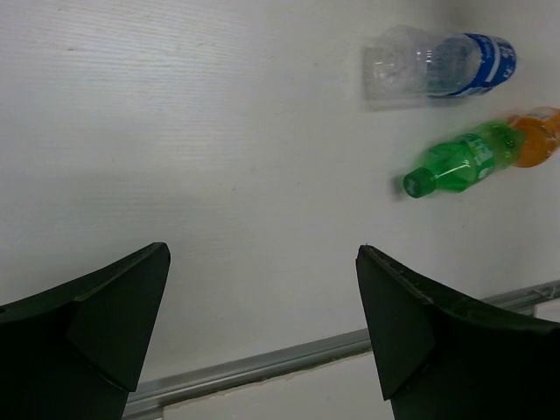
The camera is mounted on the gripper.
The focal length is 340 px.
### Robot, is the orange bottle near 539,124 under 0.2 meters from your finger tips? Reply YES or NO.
NO

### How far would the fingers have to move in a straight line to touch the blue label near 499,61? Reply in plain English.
Close to 0.36 meters.

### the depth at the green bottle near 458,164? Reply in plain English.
It's about 0.37 meters away.

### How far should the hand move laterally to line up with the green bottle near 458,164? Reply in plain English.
Close to 0.20 meters right.

